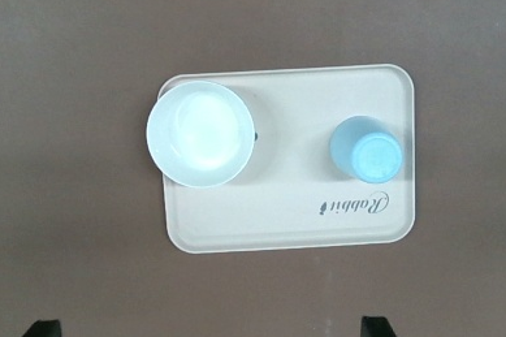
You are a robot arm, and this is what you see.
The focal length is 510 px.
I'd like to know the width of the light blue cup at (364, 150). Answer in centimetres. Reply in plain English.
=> To fit around the light blue cup at (364, 150), the fingers should spread 6.4 centimetres.
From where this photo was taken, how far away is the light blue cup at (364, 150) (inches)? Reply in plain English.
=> The light blue cup at (364, 150) has a depth from the camera of 20.7 inches.
